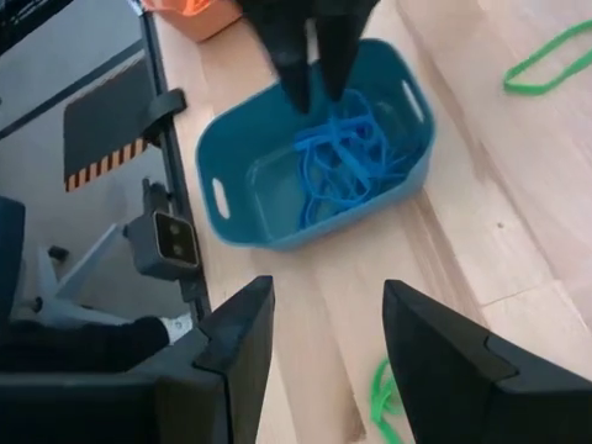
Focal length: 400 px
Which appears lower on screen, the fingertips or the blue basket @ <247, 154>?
The fingertips

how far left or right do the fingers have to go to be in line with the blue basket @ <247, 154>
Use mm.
Left by 48 mm

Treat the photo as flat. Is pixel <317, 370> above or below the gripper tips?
Below

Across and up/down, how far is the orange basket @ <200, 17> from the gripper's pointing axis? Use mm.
Left by 98 mm; up by 107 mm

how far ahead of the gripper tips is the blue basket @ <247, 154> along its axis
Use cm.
22.5 cm

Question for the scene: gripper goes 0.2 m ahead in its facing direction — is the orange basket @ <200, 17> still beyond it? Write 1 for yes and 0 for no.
1

